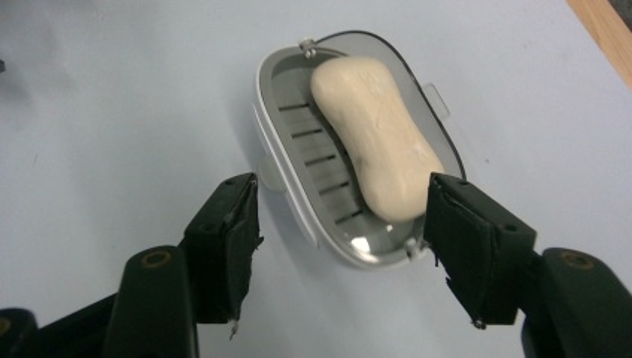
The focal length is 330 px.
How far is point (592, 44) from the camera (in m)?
0.249
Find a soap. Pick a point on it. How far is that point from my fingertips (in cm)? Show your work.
Where the fingertips would meet: at (341, 197), depth: about 11.2 cm
Soap: at (356, 94), depth: about 16.1 cm
Forward = object depth - fingertip depth = 16.1 - 11.2 = 4.9 cm
Right of the fingertips: about 1.2 cm
Down from the fingertips: about -4.8 cm
Distance = sqrt(forward^2 + right^2 + down^2) = sqrt(4.9^2 + 1.2^2 + (-4.8)^2) = 7.0 cm
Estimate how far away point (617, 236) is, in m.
0.216
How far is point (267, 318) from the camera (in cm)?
19.0
